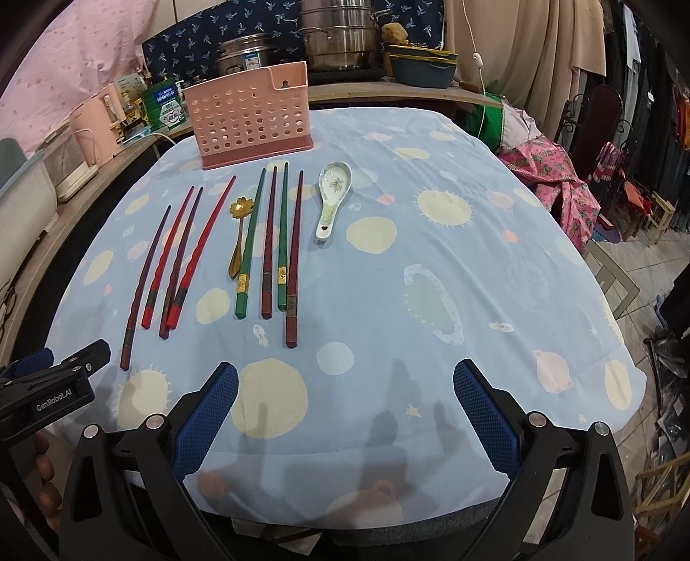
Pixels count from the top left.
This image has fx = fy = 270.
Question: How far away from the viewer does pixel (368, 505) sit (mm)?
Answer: 111 millimeters.

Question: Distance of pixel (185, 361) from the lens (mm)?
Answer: The camera is 169 millimeters from pixel (185, 361).

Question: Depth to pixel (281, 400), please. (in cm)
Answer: It's 15.1 centimeters away.

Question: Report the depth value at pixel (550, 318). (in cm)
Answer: The depth is 17.5 centimeters.

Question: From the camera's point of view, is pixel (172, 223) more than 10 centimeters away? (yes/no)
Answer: Yes.

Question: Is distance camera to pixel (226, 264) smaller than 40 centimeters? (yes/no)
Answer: Yes.

